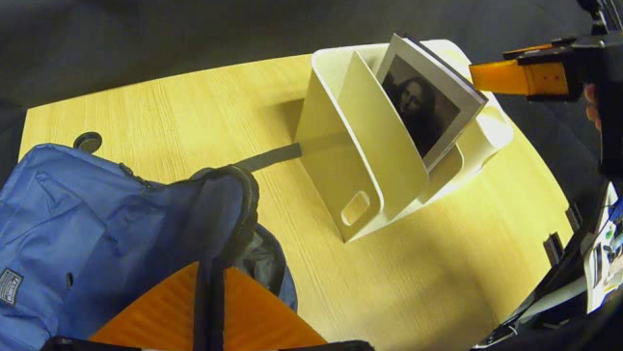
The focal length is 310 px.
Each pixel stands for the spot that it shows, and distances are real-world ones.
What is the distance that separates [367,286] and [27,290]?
463 mm

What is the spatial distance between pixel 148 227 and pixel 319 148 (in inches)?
11.10

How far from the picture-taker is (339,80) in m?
0.49

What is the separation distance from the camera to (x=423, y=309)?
45.8 cm

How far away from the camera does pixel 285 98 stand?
613mm

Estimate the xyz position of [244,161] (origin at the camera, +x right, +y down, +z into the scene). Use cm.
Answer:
(-11.5, -2.7, 51.9)

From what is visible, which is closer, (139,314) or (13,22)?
(139,314)

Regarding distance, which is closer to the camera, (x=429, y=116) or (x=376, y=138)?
(x=429, y=116)

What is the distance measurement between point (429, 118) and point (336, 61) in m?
0.17

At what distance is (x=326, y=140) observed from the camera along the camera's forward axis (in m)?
0.45

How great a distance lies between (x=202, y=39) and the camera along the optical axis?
48.9 centimetres

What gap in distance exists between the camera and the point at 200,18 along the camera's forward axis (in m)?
0.44

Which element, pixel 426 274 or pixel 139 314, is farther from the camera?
pixel 426 274

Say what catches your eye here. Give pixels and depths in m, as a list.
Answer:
- schoolbag (68,242): 0.265 m

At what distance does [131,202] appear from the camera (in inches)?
12.59

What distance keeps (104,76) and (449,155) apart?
64.1 cm

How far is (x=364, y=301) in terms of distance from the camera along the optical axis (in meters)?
0.44

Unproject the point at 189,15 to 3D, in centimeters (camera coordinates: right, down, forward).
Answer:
(-18.5, -30.3, 41.9)
